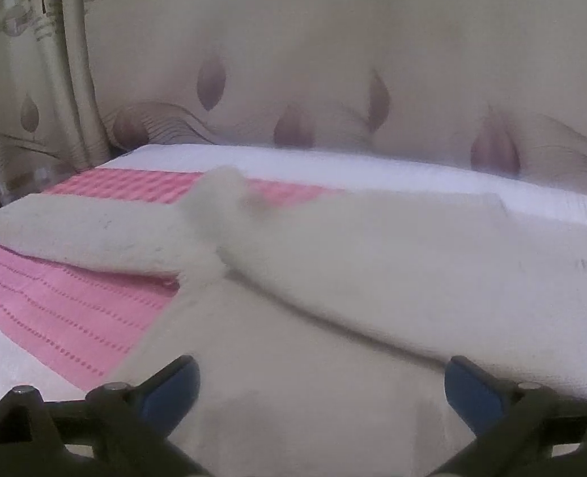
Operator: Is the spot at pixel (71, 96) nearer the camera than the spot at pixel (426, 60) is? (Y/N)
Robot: N
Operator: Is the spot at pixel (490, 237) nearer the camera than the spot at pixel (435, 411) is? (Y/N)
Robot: N
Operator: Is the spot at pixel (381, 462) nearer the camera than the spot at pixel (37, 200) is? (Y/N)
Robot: Y
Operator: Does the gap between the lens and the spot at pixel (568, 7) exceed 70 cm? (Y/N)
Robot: N
